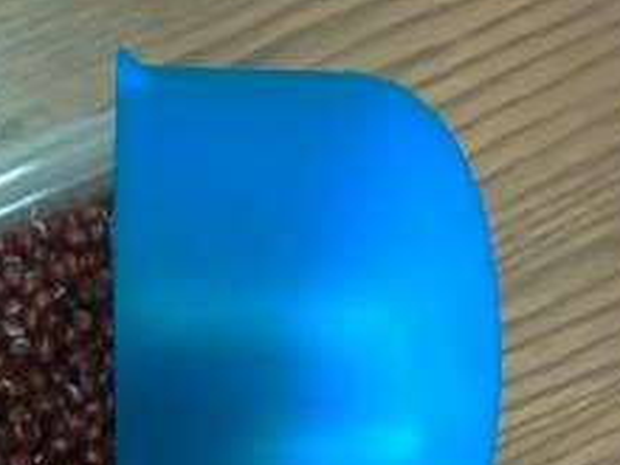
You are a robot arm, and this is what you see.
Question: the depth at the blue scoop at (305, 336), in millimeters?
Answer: 95 millimeters

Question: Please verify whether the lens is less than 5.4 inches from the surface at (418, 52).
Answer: no

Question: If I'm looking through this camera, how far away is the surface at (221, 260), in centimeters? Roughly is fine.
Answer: 9 centimeters

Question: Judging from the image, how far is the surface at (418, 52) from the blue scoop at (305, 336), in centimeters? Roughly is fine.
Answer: 25 centimeters

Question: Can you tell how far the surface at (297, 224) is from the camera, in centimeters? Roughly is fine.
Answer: 10 centimeters

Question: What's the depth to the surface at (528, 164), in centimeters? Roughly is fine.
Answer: 35 centimeters

